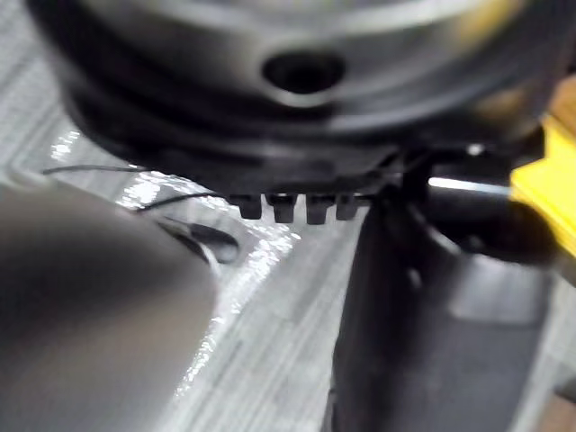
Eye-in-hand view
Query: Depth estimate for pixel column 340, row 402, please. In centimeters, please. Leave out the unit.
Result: 6.9
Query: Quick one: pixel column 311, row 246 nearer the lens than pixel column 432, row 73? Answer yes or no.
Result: no
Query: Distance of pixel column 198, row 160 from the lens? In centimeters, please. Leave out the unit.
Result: 4.6
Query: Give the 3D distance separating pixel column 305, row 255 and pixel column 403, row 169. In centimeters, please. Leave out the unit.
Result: 60.7
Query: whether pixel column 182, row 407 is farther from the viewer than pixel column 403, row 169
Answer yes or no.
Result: yes
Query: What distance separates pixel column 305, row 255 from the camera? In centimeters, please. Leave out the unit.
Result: 65.0
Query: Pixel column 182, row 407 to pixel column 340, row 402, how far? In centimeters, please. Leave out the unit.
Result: 69.8
